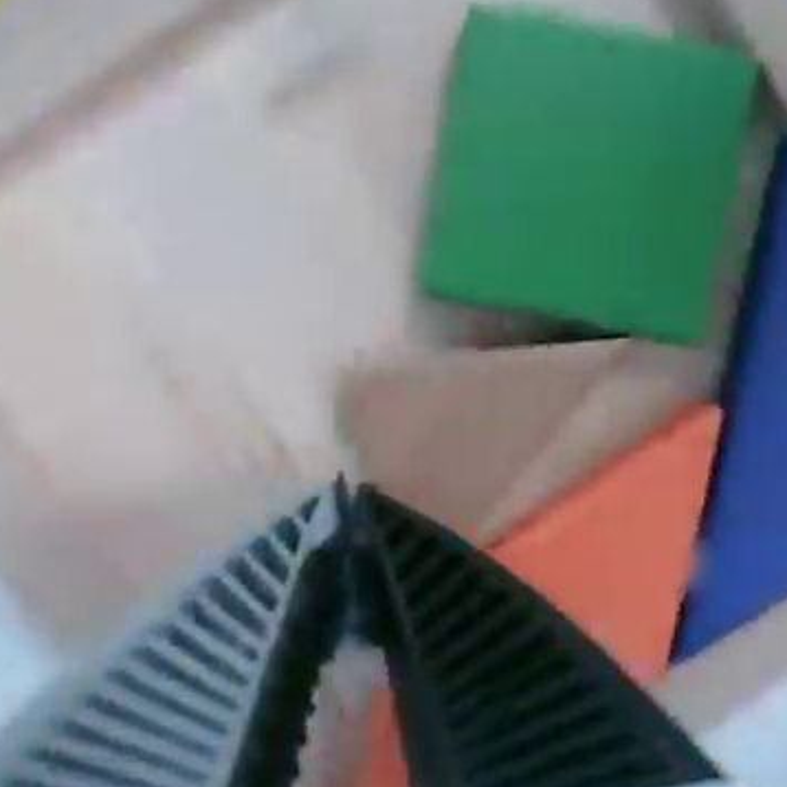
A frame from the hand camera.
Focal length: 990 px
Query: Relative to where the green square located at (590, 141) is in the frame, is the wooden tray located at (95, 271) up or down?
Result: Down.
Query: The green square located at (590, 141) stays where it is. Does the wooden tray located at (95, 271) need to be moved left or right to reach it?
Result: Right.
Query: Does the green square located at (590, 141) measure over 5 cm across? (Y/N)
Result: N.
